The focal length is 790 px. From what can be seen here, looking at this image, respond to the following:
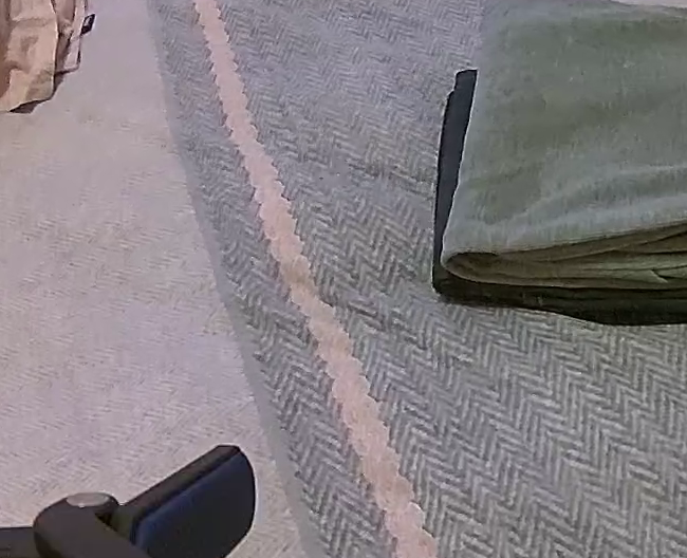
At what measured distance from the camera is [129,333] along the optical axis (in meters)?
0.54

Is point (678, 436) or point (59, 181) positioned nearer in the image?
point (678, 436)

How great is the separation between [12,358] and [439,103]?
0.39 m

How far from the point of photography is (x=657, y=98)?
508 millimetres

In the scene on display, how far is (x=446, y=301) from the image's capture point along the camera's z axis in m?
0.51

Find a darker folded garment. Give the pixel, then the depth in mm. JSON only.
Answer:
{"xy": [671, 307], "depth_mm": 468}

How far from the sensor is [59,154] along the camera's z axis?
668mm

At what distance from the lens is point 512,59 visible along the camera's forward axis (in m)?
0.55

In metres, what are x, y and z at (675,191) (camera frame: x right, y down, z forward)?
(0.209, -0.057, 0.468)

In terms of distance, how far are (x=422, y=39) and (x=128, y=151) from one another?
0.28m

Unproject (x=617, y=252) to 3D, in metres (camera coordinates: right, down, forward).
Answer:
(0.169, -0.017, 0.468)

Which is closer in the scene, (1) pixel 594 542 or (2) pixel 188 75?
(1) pixel 594 542

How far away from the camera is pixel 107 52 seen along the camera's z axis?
0.76 meters

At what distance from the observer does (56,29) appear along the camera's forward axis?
70.8cm

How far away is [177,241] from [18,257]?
0.14 metres

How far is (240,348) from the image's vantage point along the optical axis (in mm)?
518

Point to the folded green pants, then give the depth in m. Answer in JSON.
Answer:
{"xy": [667, 136], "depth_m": 0.492}

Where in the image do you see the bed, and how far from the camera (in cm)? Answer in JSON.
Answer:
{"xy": [111, 225], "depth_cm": 60.6}

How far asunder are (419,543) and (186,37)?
54.4 centimetres

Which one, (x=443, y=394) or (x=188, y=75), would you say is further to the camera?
(x=188, y=75)
